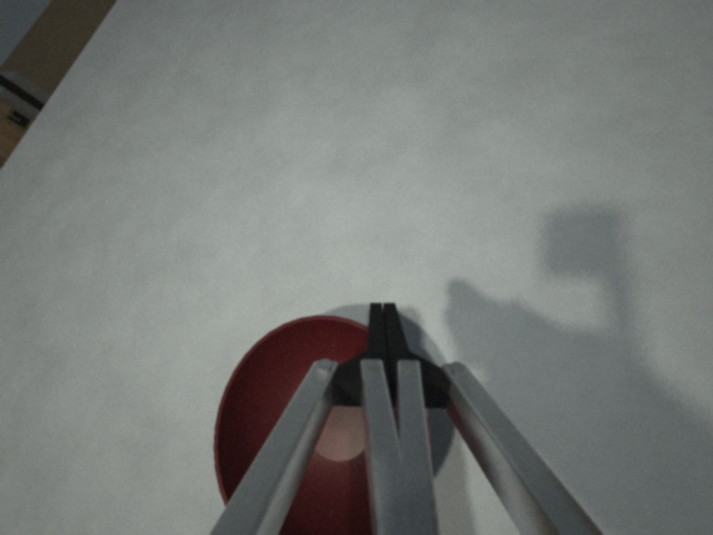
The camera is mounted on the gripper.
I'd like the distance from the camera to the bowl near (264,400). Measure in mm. 232 mm
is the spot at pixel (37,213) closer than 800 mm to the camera yep
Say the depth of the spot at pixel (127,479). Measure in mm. 262 mm
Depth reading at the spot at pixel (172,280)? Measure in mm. 325 mm
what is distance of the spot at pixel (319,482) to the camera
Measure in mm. 216 mm
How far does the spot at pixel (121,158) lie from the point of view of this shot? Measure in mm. 424 mm
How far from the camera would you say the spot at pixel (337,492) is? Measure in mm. 209 mm
